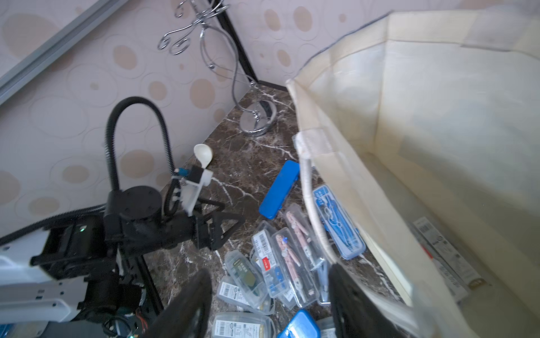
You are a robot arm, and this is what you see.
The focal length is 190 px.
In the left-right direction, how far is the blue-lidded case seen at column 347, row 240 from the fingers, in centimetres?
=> 15.7 to the right
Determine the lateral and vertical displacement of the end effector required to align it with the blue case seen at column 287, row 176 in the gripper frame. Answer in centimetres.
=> 4.7 to the right, 15.8 down
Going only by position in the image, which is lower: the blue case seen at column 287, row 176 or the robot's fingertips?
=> the robot's fingertips
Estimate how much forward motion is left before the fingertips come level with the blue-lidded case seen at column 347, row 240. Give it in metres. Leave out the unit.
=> 0.220
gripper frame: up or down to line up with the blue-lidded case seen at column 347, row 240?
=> down
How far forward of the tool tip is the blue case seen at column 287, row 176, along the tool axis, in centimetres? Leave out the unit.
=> 38.1
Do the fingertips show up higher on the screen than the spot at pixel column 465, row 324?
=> yes
